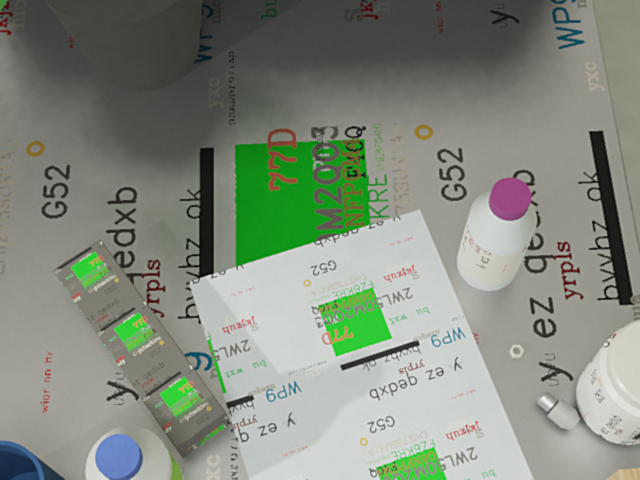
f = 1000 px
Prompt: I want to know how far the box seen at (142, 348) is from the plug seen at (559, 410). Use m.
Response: about 0.331 m

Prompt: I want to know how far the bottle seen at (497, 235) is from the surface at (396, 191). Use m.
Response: about 0.149 m

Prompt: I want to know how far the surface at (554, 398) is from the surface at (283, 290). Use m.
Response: about 0.238 m

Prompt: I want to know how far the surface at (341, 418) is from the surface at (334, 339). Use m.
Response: about 0.067 m

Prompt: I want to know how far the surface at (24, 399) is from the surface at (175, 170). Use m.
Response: about 0.237 m

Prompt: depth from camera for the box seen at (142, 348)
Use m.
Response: about 0.791 m

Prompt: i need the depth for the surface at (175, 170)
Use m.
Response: about 0.899 m

